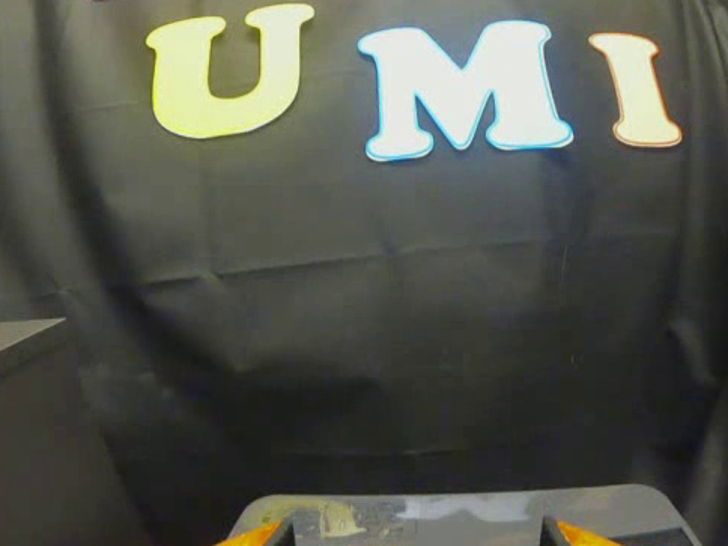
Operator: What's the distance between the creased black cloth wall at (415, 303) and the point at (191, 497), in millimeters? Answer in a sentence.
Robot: A straight line from the creased black cloth wall at (415, 303) to the point at (191, 497) would be 632 millimetres long.
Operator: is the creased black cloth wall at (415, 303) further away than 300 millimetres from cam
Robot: Yes.
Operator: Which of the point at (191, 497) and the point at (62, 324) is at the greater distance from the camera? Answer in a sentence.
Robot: Of the point at (191, 497) and the point at (62, 324), the more remote from the camera is the point at (191, 497).
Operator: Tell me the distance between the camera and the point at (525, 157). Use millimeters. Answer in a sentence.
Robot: In this image, the depth of the point at (525, 157) is roughly 811 millimetres.
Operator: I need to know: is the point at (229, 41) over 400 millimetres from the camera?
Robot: Yes.
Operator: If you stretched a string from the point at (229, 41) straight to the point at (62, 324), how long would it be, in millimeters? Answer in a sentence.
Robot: Between the point at (229, 41) and the point at (62, 324), the distance is 787 millimetres.
